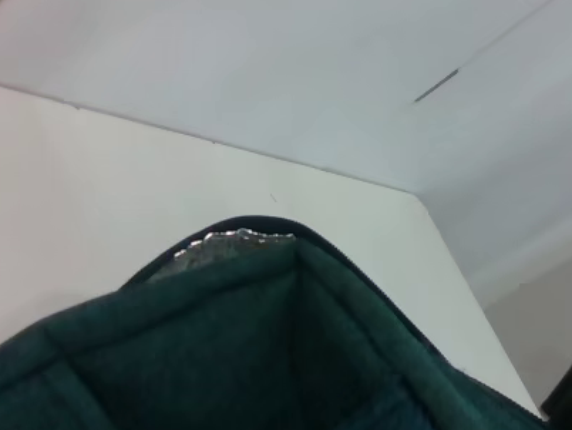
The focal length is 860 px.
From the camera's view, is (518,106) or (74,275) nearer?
(74,275)

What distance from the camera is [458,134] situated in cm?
80.8

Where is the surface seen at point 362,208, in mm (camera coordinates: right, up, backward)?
(69, 6, -785)

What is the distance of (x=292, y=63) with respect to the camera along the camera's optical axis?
57.3cm

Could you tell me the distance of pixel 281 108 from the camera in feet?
2.048

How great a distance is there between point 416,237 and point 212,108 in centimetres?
33.6

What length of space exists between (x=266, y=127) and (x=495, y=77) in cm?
21.0

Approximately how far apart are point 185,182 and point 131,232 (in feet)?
0.275

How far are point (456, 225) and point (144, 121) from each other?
0.605 meters

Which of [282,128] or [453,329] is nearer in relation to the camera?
[282,128]

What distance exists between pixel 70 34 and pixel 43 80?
0.039 meters

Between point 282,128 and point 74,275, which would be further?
point 282,128

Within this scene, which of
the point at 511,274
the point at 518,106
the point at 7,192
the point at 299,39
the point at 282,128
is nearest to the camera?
the point at 7,192

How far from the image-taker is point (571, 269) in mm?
1500

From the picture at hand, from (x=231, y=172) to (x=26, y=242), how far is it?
0.221 m

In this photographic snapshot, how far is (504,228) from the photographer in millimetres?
1188

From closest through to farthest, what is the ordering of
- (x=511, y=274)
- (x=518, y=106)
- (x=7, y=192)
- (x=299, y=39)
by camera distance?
(x=7, y=192) < (x=299, y=39) < (x=518, y=106) < (x=511, y=274)

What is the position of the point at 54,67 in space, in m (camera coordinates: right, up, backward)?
(-0.124, 0.079, -0.482)

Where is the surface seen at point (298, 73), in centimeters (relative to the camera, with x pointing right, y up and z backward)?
(0.8, 9.5, -58.7)

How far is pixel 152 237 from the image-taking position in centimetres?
51.3

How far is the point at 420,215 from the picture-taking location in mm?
902

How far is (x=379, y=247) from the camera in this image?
770mm

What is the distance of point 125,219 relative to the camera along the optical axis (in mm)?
502
